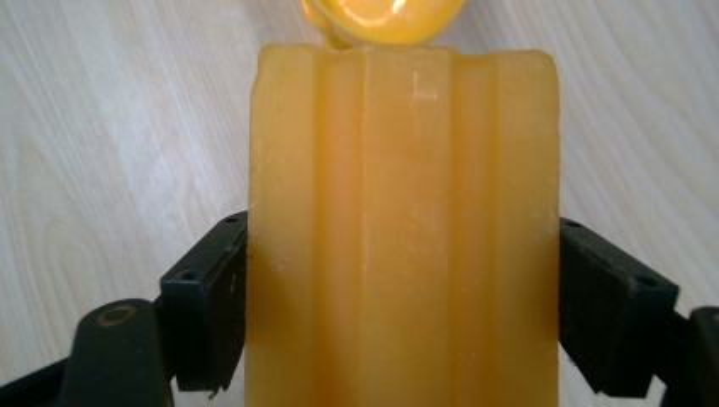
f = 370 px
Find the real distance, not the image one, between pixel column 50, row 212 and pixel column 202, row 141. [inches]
3.0 inches

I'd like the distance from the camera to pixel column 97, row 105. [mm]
172 millimeters

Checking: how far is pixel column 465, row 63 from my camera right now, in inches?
3.1 inches

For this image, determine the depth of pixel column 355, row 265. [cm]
7.7 centimeters

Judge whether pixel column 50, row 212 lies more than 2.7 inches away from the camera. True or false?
true

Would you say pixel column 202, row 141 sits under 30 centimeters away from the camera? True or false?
true

